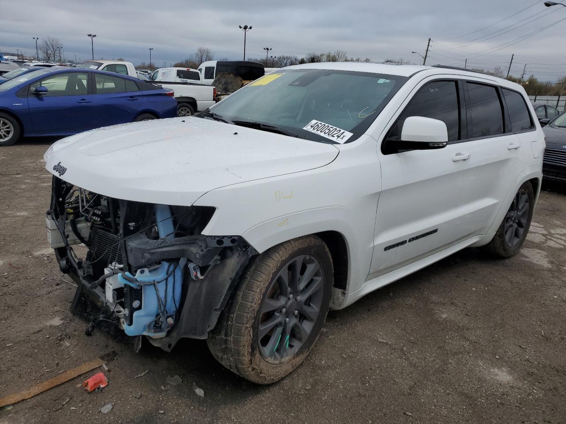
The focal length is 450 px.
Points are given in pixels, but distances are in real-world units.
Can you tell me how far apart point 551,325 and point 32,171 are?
23.9 feet

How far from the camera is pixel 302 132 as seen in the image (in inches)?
113

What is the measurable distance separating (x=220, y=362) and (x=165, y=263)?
0.65 metres

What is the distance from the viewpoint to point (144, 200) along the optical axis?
2.00 meters

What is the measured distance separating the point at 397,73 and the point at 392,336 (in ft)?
6.21

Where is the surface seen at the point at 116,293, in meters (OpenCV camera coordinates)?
(-0.82, 0.40, 2.20)

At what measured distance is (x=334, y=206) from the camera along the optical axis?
2484 mm

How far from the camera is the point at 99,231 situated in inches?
101

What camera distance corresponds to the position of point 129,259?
2.13 metres

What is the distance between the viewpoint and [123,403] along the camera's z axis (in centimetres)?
233

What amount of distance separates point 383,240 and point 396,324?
0.79 m

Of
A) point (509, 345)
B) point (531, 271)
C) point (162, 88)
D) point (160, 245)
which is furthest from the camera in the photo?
point (162, 88)

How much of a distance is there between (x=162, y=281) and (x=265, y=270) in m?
0.50

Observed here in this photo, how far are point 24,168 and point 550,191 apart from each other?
378 inches

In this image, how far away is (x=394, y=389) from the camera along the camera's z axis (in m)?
2.61

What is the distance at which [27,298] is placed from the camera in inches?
128

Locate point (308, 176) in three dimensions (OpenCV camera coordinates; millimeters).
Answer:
(134, -188, 2375)

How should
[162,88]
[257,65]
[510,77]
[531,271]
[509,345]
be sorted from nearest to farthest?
1. [509,345]
2. [531,271]
3. [162,88]
4. [257,65]
5. [510,77]

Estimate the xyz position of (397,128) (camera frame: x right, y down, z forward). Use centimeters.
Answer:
(76, -55, 297)

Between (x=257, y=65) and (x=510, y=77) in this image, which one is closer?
(x=257, y=65)

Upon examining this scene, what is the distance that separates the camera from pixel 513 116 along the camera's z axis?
4332 mm

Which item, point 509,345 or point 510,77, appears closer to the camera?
point 509,345
